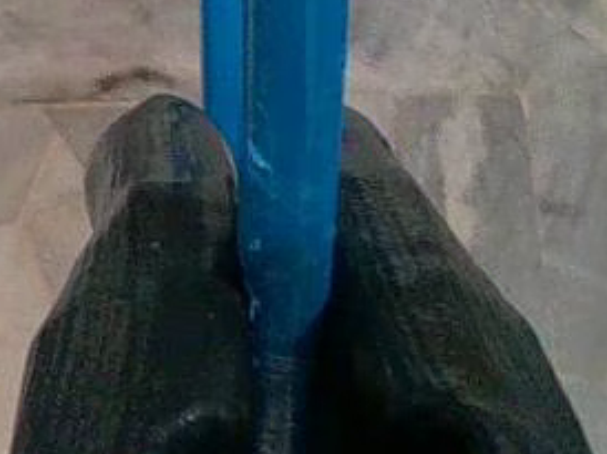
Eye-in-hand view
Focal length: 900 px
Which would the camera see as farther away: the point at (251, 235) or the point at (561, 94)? the point at (561, 94)
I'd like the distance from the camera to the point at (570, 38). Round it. 110 centimeters
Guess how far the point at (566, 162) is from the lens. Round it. 116 centimeters
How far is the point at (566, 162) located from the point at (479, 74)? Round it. 19 centimeters
